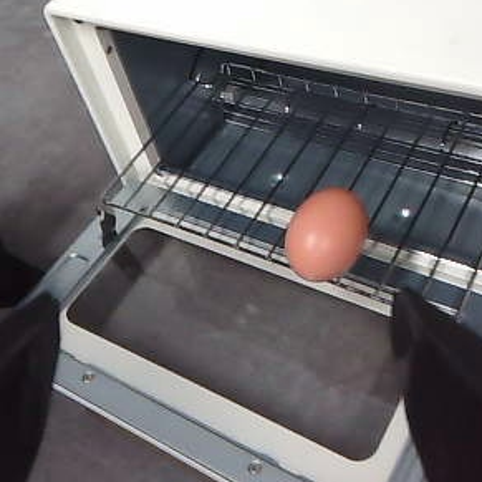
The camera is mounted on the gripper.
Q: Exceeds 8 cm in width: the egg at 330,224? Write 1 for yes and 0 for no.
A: 0
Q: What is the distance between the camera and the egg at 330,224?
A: 0.433 m
